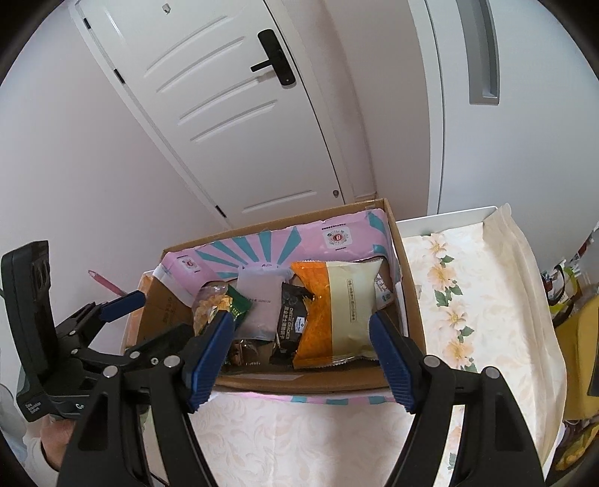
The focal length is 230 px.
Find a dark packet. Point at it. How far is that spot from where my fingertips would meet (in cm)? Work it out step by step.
Where the fingertips would meet: at (301, 319), depth ≈ 12.9 cm
Dark packet: at (294, 296), depth ≈ 26.7 cm
Forward = object depth - fingertip depth = 26.7 - 12.9 = 13.8 cm
Right of the fingertips ≈ -0.7 cm
Down from the fingertips ≈ 1.1 cm
Distance = √(forward² + right² + down²) = √(13.8² + (-0.7)² + 1.1²) = 13.9 cm
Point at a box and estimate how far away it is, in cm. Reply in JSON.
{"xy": [163, 310], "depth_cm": 27.8}
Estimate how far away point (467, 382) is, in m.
0.060
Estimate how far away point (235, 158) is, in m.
1.072
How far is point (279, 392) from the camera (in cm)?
14.7
